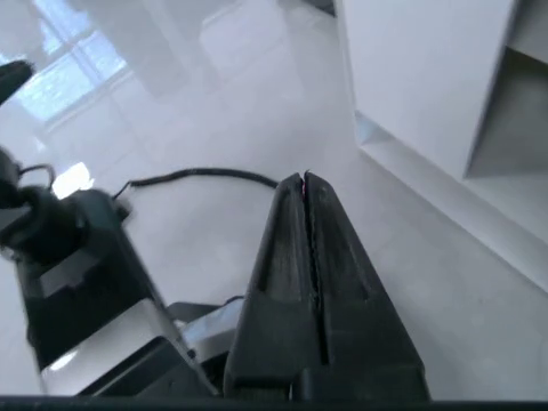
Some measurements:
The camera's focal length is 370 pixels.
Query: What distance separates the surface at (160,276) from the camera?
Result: About 951 mm.
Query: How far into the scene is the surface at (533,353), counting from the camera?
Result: About 627 mm.
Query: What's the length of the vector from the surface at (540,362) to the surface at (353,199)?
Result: About 465 mm.
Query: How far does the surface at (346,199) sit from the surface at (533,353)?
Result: About 465 mm.
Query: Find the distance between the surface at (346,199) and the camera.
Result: About 895 mm.
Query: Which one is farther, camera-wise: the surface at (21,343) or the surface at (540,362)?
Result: The surface at (21,343).
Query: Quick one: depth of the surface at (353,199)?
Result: About 882 mm.
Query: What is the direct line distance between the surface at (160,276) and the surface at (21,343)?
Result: About 387 mm.
